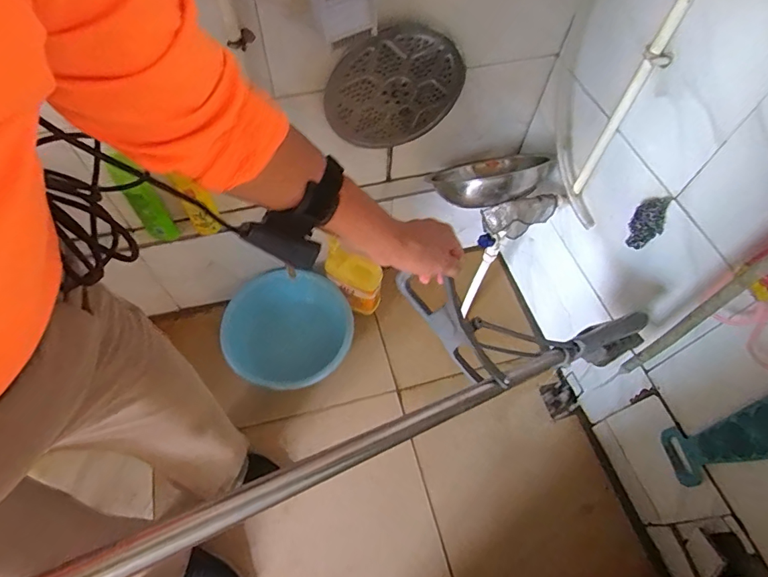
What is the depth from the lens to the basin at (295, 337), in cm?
119.1
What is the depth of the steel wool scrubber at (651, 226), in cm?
82.3
